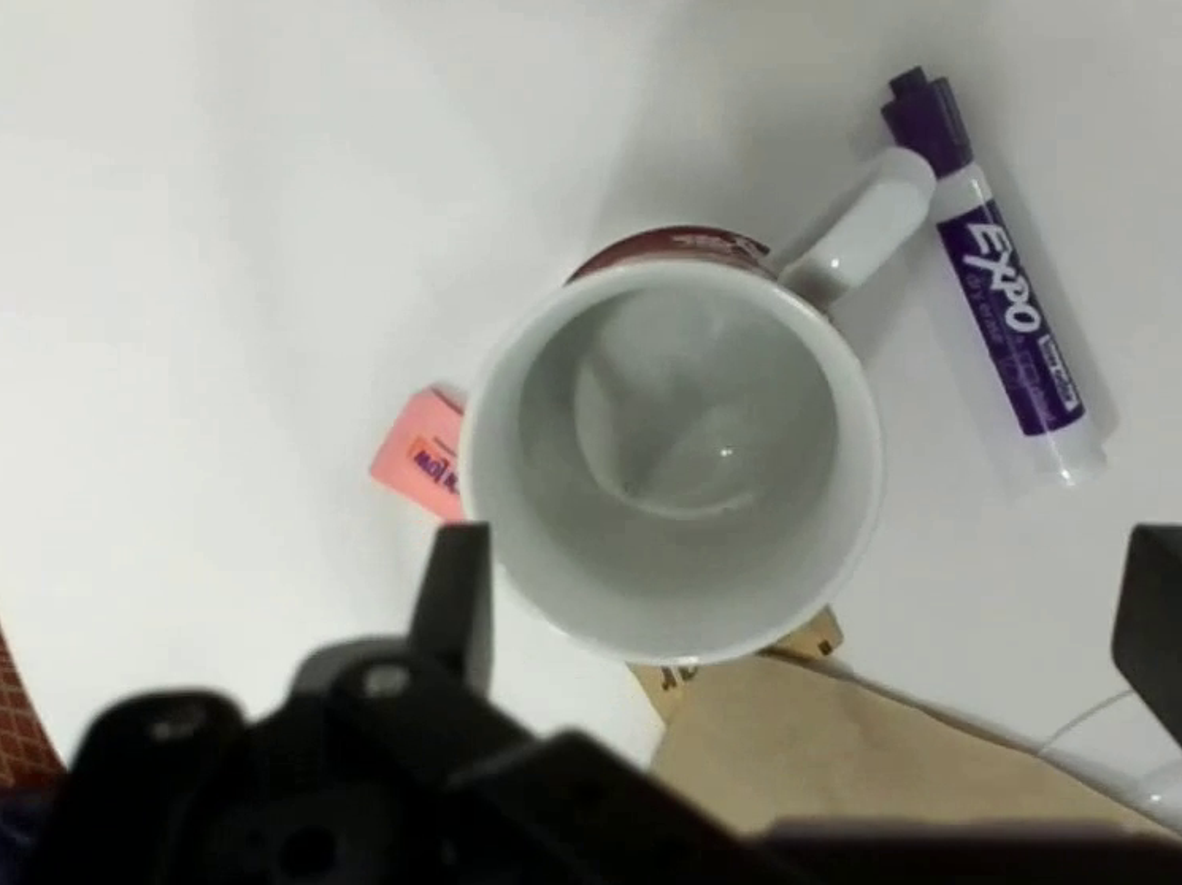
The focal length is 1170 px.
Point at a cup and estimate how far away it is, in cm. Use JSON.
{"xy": [670, 425], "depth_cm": 34.4}
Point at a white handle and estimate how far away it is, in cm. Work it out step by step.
Position in the image: (873, 227)
Endpoints: (806, 297), (925, 163)
Size in the image = sqrt((925 - 806)^2 + (297 - 163)^2) = 179 px
Physical size: about 3.8 cm
Depth = focal length * physical size / size in the image = 1170 * 3.8 / 179 = 24.8 cm
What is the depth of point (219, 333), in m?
0.36
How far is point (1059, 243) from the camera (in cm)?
32.1
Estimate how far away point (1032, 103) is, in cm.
31.3
